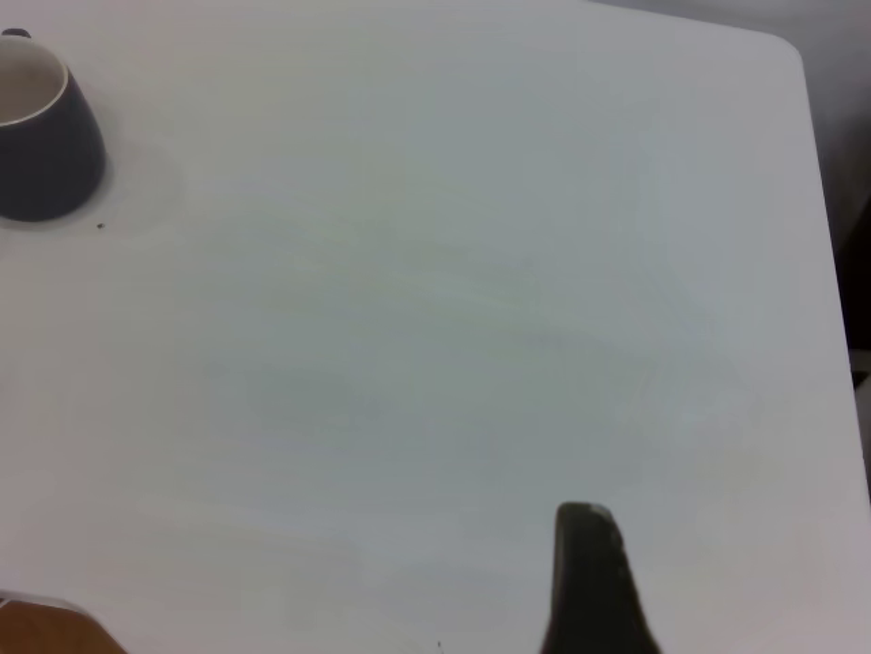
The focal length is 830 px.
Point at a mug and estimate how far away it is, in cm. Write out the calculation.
Location: (52, 153)
Edge pixels: (53, 53), (53, 217)
Span in the image = 217 - 53 = 164 px
True span: about 10.2 cm
Distance = focal length * true span / span in the image = 830 * 10.2 / 164 = 51.6 cm
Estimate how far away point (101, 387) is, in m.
0.494
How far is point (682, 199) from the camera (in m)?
0.607
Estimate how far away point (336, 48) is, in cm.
64.5
